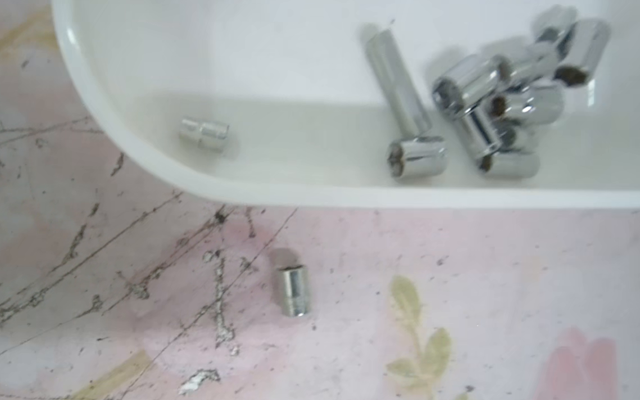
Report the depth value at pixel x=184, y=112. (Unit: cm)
Approximately 15.6 cm
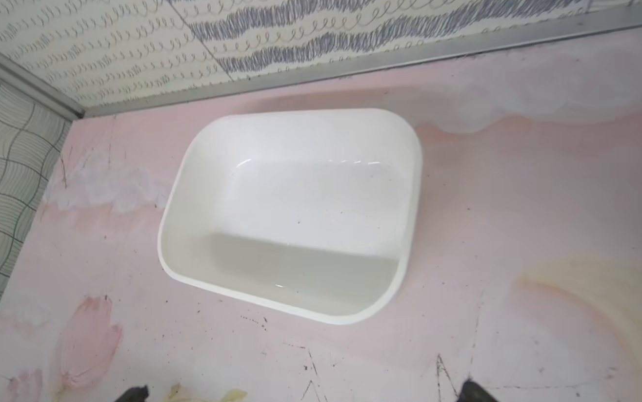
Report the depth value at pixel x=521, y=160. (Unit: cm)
Approximately 28.9 cm
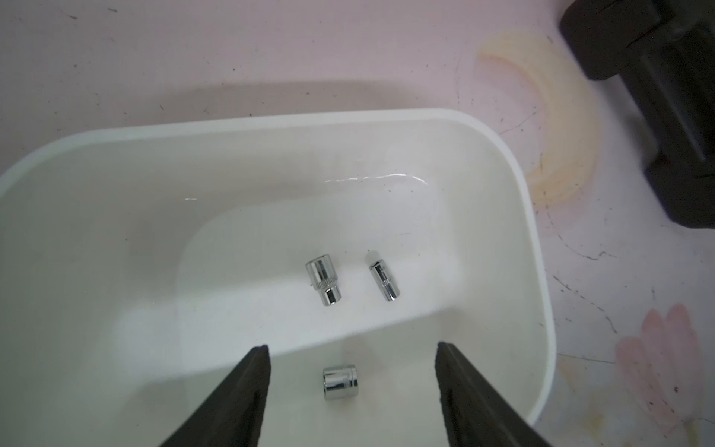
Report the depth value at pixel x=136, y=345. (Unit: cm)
Approximately 14.1 cm
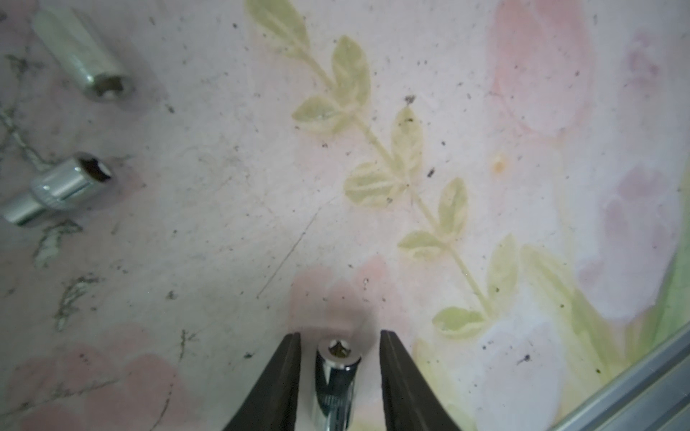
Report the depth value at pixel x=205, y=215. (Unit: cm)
Approximately 8.6 cm
